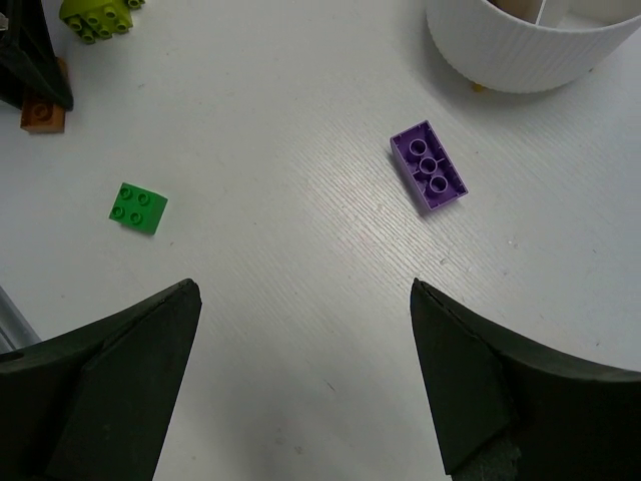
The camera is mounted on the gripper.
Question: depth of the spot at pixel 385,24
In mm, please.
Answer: 332 millimeters

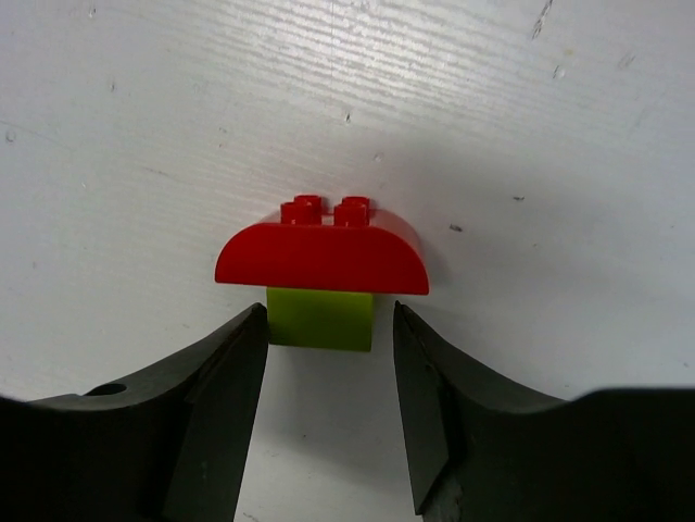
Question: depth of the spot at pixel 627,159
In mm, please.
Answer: 131 millimeters

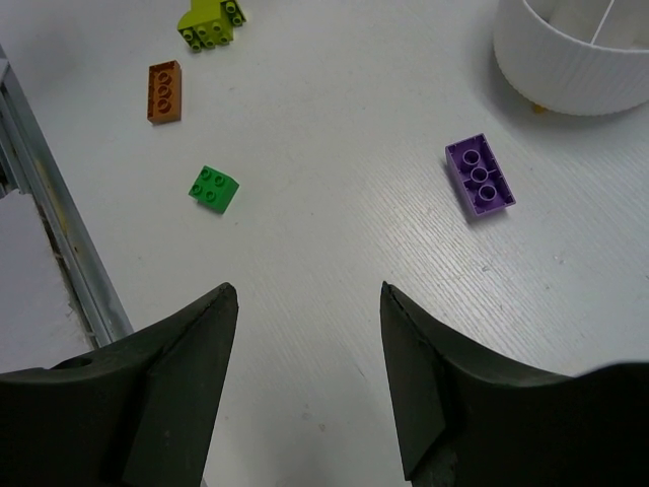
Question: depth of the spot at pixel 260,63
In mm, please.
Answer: 404 millimeters

